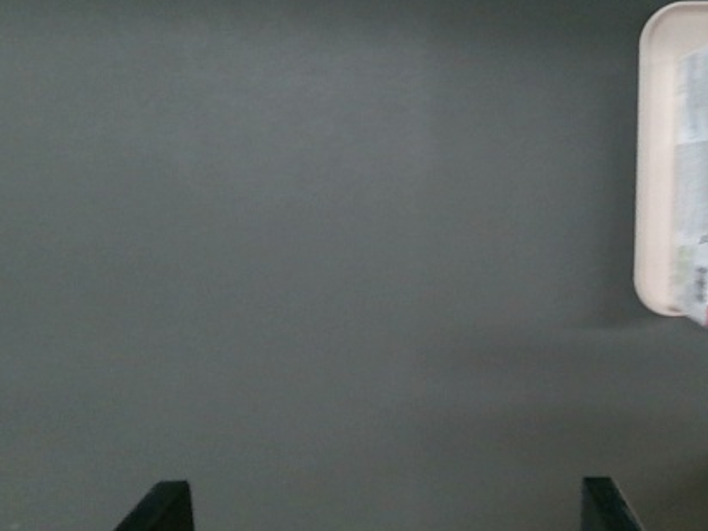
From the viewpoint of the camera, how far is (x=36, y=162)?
634 millimetres

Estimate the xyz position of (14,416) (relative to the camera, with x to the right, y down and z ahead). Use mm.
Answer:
(-320, 144, 672)

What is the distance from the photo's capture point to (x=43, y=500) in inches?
26.75

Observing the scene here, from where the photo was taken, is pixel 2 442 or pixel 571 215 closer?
pixel 571 215

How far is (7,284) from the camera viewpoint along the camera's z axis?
654 millimetres

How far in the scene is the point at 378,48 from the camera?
1.884ft

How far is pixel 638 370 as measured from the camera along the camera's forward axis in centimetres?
57.6

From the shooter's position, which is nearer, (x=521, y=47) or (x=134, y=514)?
(x=134, y=514)

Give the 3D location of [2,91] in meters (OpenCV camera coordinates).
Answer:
(-0.309, -0.154, 0.630)

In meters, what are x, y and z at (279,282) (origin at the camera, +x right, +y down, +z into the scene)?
(-0.066, 0.016, 0.615)

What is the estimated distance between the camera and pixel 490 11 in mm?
556

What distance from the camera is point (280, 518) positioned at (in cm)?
64.6

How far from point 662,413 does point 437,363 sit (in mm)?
211

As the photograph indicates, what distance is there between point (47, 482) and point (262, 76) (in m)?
0.439

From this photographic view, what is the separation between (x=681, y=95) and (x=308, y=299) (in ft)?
1.218

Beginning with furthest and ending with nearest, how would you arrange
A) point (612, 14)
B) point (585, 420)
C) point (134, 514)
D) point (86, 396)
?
point (86, 396)
point (585, 420)
point (612, 14)
point (134, 514)

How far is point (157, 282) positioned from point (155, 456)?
16.8cm

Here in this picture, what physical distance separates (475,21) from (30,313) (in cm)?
48.4

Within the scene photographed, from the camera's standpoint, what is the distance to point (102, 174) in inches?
24.66

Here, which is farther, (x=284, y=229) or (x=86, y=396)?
(x=86, y=396)

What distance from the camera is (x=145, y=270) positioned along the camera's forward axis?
0.632 metres

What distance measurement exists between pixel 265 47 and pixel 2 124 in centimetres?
24.9

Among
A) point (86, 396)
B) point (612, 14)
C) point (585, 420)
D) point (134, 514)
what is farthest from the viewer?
point (86, 396)
